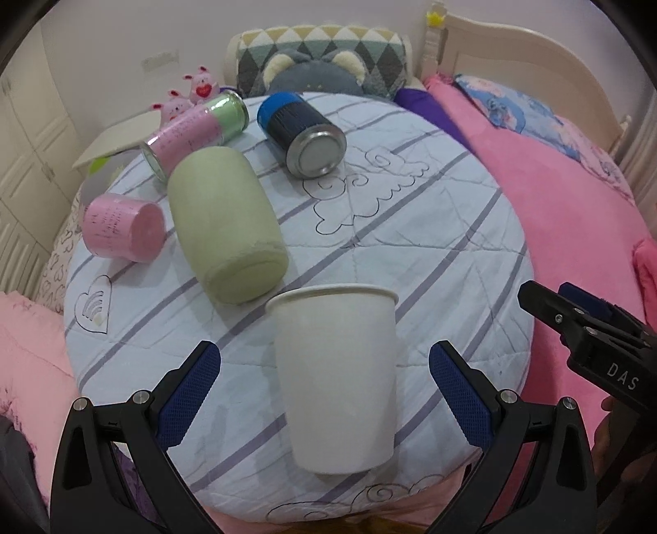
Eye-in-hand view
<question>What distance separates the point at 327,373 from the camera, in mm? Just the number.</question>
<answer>102</answer>
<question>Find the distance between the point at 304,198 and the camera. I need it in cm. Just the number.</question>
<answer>23.2</answer>
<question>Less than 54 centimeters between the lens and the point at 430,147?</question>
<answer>yes</answer>
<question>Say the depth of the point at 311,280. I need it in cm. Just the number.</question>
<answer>18.7</answer>
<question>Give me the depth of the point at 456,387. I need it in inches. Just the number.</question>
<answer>3.2</answer>
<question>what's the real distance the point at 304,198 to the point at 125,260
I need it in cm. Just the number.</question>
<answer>19.2</answer>
